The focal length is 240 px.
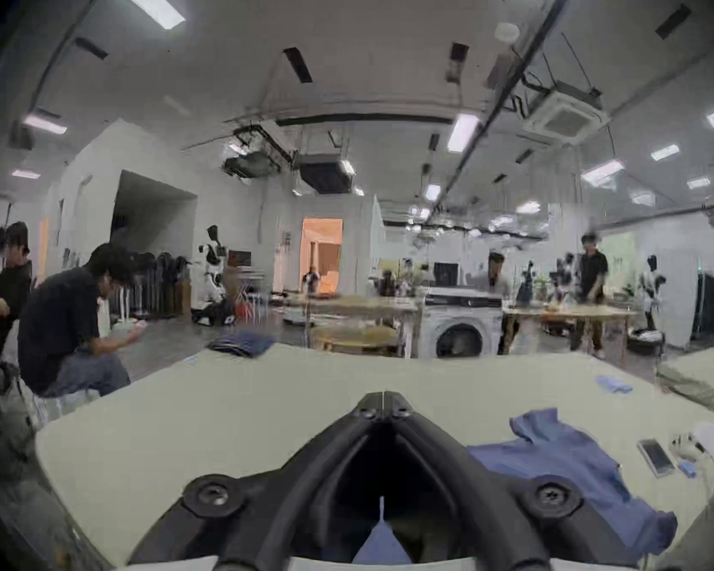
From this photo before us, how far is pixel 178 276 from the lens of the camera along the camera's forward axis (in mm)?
3776

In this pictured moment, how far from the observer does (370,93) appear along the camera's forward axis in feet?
15.411

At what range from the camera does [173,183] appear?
136.95 inches

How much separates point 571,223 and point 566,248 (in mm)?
745

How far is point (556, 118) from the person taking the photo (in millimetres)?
2031

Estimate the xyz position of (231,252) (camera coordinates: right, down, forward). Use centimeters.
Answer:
(-279.6, -72.1, 501.6)

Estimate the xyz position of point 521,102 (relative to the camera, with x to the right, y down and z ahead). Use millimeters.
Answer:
(2524, -2956, 2554)

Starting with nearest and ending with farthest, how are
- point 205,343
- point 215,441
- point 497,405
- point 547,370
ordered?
point 215,441, point 497,405, point 547,370, point 205,343

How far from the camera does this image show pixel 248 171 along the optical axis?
5432 millimetres

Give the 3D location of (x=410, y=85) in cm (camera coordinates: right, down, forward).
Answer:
(109.4, -453.2, 424.3)

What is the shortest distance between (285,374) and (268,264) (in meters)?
5.688

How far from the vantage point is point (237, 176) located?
5607 millimetres

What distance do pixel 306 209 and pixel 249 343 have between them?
6.175 meters

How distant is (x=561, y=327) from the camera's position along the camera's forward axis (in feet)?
10.776

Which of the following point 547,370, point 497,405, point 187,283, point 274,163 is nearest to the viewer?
point 497,405

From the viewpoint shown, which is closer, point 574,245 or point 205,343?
point 205,343

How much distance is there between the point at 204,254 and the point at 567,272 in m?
6.066

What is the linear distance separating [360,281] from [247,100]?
231.02 inches

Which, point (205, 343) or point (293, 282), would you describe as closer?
point (205, 343)

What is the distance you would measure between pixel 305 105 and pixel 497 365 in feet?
22.653

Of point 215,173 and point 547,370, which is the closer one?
point 547,370

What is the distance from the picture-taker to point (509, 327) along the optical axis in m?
1.570

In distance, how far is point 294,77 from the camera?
4173mm
